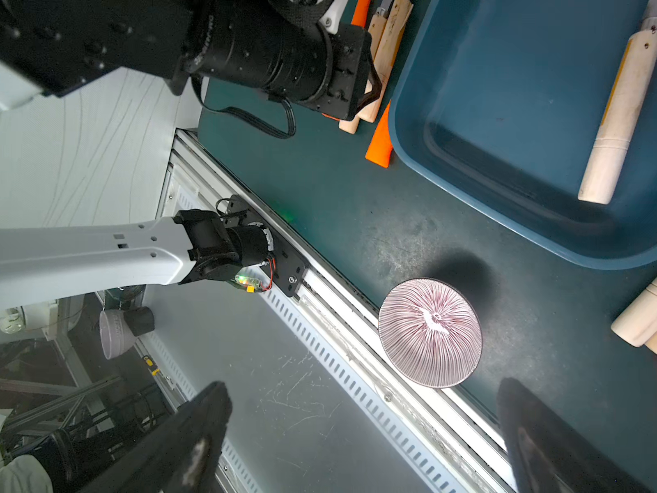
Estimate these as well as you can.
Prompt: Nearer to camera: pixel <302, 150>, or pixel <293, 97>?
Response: pixel <293, 97>

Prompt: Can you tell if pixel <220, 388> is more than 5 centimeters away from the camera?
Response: yep

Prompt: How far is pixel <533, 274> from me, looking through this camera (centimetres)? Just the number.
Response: 26.9

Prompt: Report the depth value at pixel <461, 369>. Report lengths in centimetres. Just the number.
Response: 27.6

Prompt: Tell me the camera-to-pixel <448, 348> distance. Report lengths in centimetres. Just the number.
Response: 29.4

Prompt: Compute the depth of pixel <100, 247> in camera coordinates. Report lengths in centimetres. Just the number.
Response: 28.4

